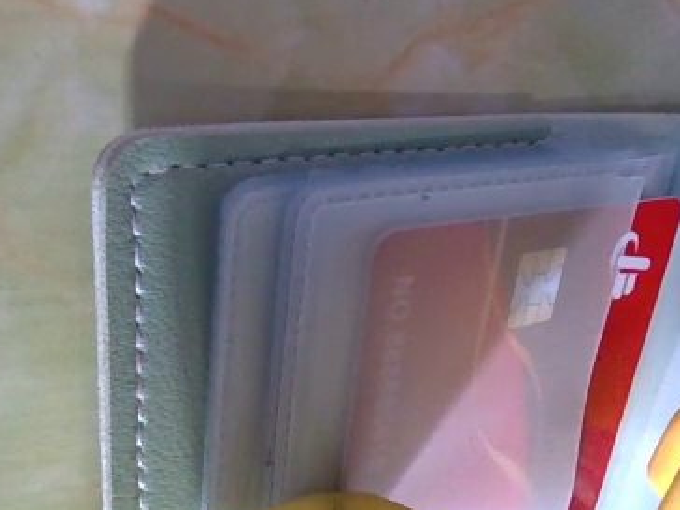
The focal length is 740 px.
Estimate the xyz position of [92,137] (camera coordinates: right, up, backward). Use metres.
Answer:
(-0.024, 0.011, -0.070)

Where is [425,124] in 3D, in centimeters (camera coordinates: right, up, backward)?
(1.0, 1.6, -8.8)

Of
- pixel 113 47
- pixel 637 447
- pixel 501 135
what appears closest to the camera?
pixel 113 47

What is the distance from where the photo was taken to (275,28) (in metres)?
0.07

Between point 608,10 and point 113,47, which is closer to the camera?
point 113,47

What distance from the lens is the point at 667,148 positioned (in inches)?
4.39

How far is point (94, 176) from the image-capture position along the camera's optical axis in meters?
0.07

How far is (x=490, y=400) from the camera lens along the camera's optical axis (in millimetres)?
101

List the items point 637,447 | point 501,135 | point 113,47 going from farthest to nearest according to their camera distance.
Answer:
point 637,447 → point 501,135 → point 113,47

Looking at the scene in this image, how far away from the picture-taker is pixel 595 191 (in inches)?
3.80

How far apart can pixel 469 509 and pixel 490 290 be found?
0.122 feet

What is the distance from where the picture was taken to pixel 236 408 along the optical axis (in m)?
0.08

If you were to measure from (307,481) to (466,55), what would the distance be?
55 mm

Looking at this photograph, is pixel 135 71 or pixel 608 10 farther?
pixel 608 10

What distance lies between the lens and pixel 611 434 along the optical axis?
0.12 metres

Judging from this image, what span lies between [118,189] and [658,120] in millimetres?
80

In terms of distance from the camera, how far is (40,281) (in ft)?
0.24

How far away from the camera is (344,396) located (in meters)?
0.09

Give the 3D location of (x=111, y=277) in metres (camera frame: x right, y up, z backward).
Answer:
(-0.023, -0.002, -0.073)

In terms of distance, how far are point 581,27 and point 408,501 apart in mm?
67

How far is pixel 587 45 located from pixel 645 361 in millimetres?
54

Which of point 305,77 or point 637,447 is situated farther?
point 637,447
